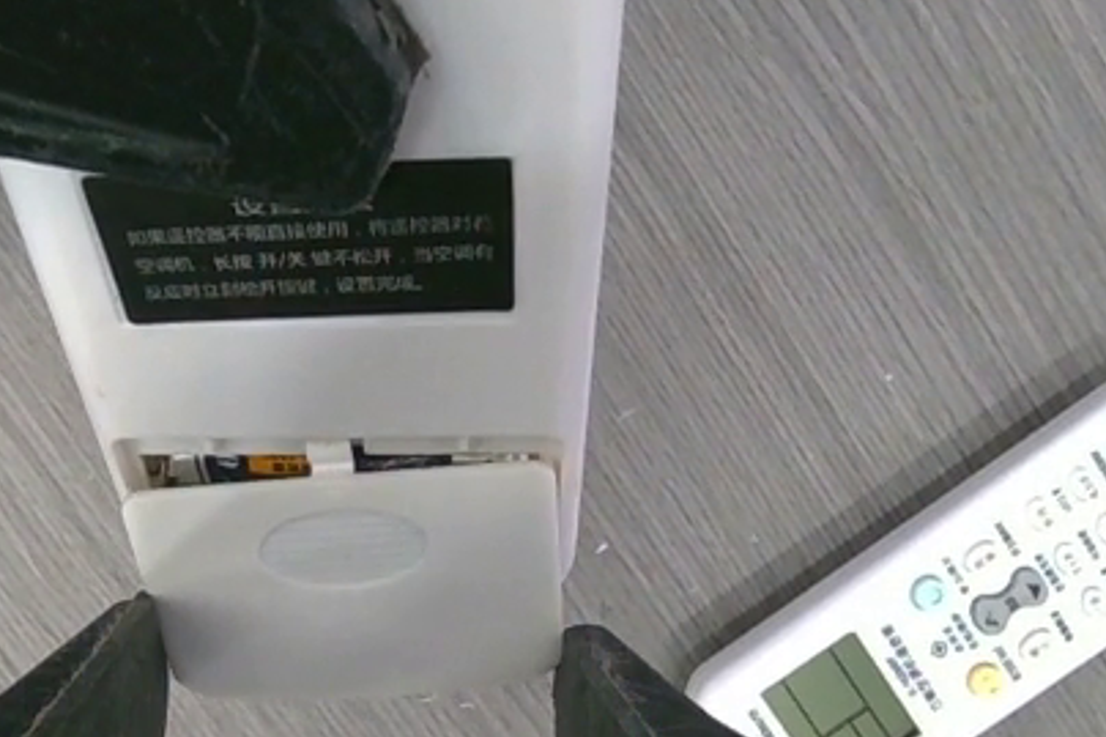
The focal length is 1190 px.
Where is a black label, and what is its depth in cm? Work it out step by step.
Pixel: (212, 256)
Endpoints: (104, 248), (512, 234)
Apparent span = sqrt((512 - 104)**2 + (248 - 234)**2) = 408 px
Real span ~ 3.6 cm
Depth = focal length * real span / apparent span = 1190 * 3.6 / 408 = 10.5 cm
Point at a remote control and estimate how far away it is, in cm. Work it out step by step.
Pixel: (1066, 543)
Endpoints: (920, 516), (1041, 691)
Apparent span = sqrt((1041 - 920)**2 + (691 - 516)**2) = 213 px
Real span ~ 5.0 cm
Depth = focal length * real span / apparent span = 1190 * 5.0 / 213 = 27.9 cm
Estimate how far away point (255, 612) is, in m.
0.141
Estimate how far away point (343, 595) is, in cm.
13.8
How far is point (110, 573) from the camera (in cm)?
27.9
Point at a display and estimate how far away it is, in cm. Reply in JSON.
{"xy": [833, 705], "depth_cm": 26.9}
